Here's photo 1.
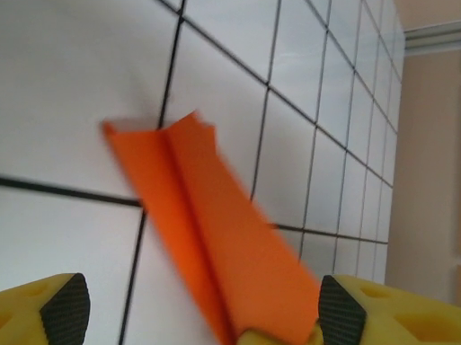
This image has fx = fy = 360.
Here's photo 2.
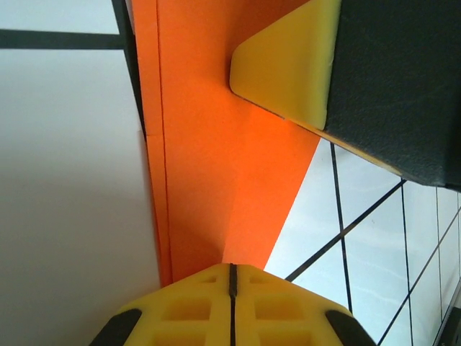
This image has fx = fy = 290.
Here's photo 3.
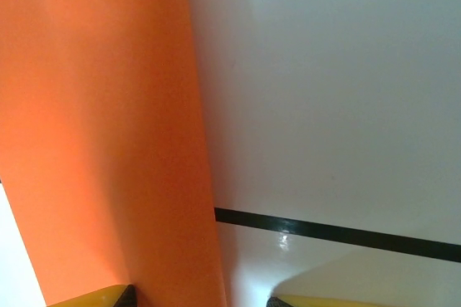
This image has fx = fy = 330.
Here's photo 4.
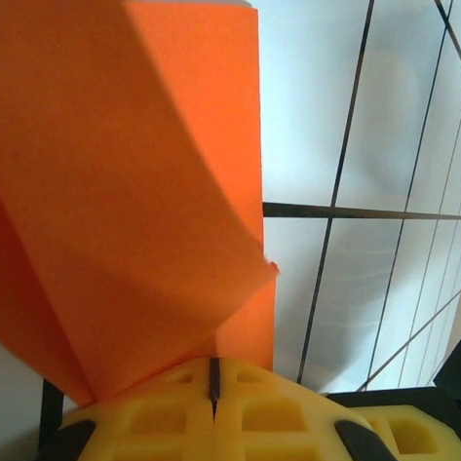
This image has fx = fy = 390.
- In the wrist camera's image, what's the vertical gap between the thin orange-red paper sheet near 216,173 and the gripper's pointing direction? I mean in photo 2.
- up 2.9 centimetres
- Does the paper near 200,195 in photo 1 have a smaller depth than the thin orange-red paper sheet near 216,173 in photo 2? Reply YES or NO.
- NO
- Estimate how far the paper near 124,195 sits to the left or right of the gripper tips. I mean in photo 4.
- left 1.5 centimetres
